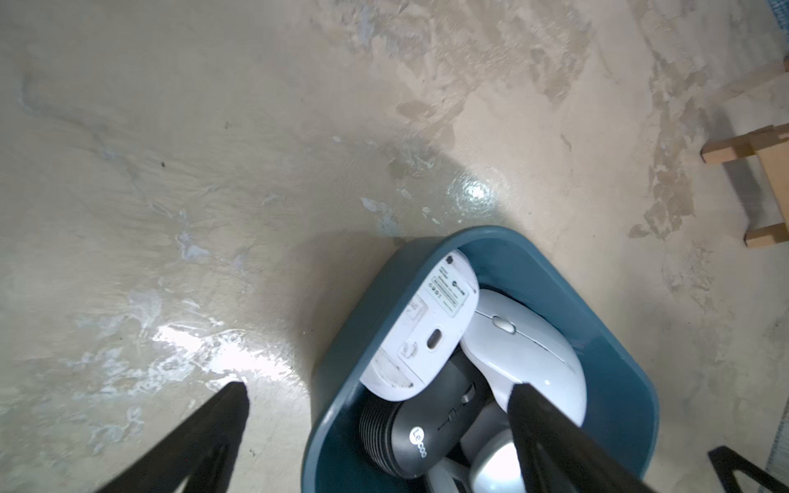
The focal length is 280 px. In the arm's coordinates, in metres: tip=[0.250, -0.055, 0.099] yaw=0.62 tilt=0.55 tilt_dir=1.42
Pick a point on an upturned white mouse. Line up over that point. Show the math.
Upturned white mouse: pixel (427, 325)
Going straight down, the gripper lands at: (328, 315)
Offset right in the image ≈ 0.051 m
Offset up in the image ≈ -0.002 m
Image right, in the arm's axes = (cos(yaw), sin(yaw)) = (cos(0.62), sin(0.62)) = (0.814, 0.581)
Image up, in the arm's axes = (-sin(yaw), cos(yaw)) = (-0.581, 0.814)
Move = offset right × image right + offset up × image up = 0.051 × (0.814, 0.581) + (-0.002) × (-0.581, 0.814) = (0.043, 0.028) m
Target = tip + move = (0.250, -0.055) + (0.043, 0.028) = (0.293, -0.027) m
Distance to move = √(0.043² + 0.028²) = 0.051 m
Lined up already (within 0.02 m)? 0.051 ≥ 0.02, so no
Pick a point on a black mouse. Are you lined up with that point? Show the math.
Black mouse: pixel (423, 430)
Going straight down, the gripper lands at: (328, 315)
Offset right in the image ≈ 0.051 m
Offset up in the image ≈ -0.066 m
Image right, in the arm's axes = (cos(yaw), sin(yaw)) = (cos(0.62), sin(0.62)) = (0.814, 0.581)
Image up, in the arm's axes = (-sin(yaw), cos(yaw)) = (-0.581, 0.814)
Move = offset right × image right + offset up × image up = 0.051 × (0.814, 0.581) + (-0.066) × (-0.581, 0.814) = (0.080, -0.024) m
Target = tip + move = (0.250, -0.055) + (0.080, -0.024) = (0.330, -0.079) m
Distance to move = √(0.080² + (-0.024)²) = 0.084 m
Lined up (within 0.02 m)? 0.084 ≥ 0.02, so no
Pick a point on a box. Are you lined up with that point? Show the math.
Box: pixel (615, 353)
Going straight down, the gripper lands at: (328, 315)
Offset right in the image ≈ 0.172 m
Offset up in the image ≈ -0.027 m
Image right, in the arm's axes = (cos(yaw), sin(yaw)) = (cos(0.62), sin(0.62)) = (0.814, 0.581)
Image up, in the arm's axes = (-sin(yaw), cos(yaw)) = (-0.581, 0.814)
Move = offset right × image right + offset up × image up = 0.172 × (0.814, 0.581) + (-0.027) × (-0.581, 0.814) = (0.156, 0.078) m
Target = tip + move = (0.250, -0.055) + (0.156, 0.078) = (0.406, 0.023) m
Distance to move = √(0.156² + 0.078²) = 0.174 m
Lined up (within 0.02 m)? 0.174 ≥ 0.02, so no
